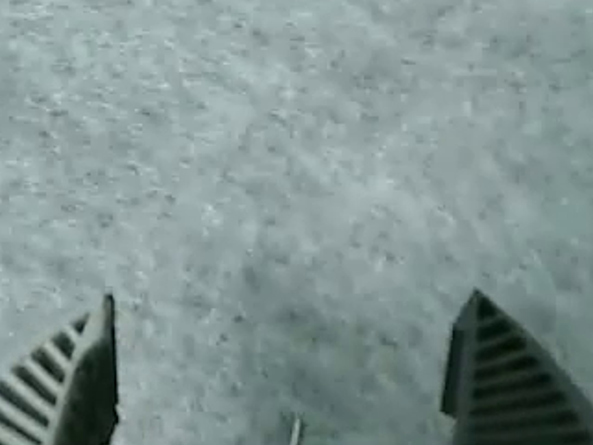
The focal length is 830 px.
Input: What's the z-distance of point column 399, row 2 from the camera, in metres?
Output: 0.215
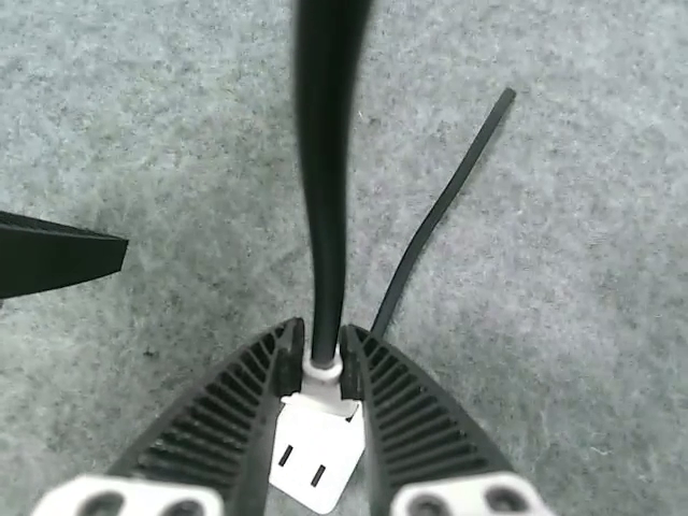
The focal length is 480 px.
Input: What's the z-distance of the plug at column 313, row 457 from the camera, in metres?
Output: 0.169
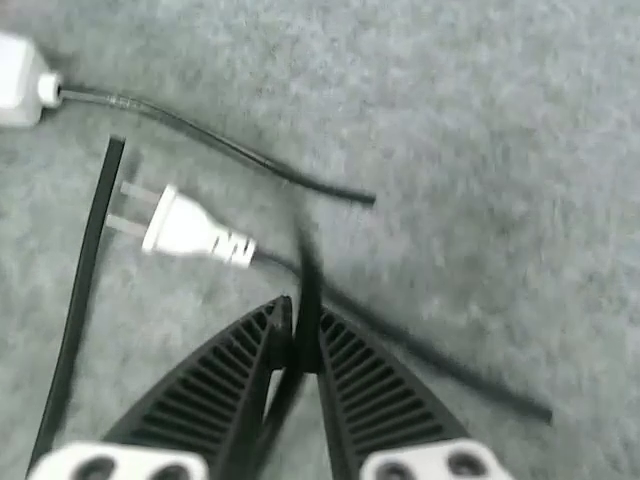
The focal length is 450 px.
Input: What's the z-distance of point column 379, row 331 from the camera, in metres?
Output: 0.174
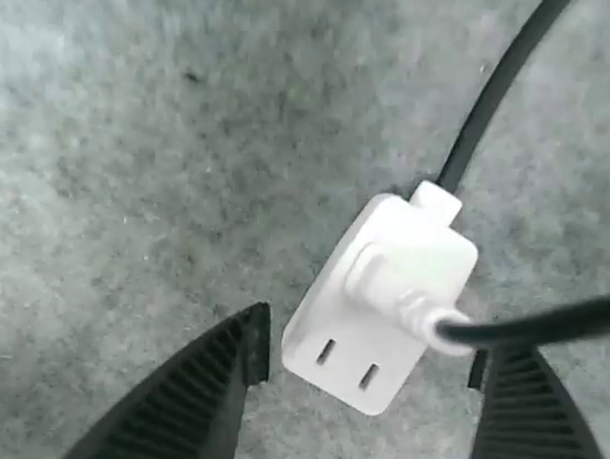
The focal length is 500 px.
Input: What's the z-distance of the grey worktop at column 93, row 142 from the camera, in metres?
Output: 0.133
